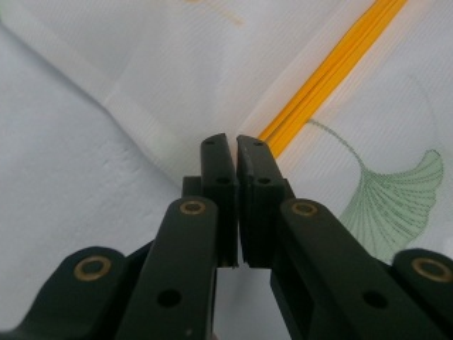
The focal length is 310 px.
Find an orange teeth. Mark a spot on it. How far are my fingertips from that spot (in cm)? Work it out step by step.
Where the fingertips would meet: at (238, 175), depth ≈ 11.2 cm
Orange teeth: at (327, 72), depth ≈ 13.5 cm
Forward = object depth - fingertip depth = 13.5 - 11.2 = 2.3 cm
Right of the fingertips ≈ 4.2 cm
Down from the fingertips ≈ -4.5 cm
Distance = sqrt(forward^2 + right^2 + down^2) = sqrt(2.3^2 + 4.2^2 + (-4.5)^2) = 6.6 cm
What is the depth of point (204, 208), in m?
0.074
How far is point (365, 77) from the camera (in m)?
0.135
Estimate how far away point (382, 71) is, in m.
0.135
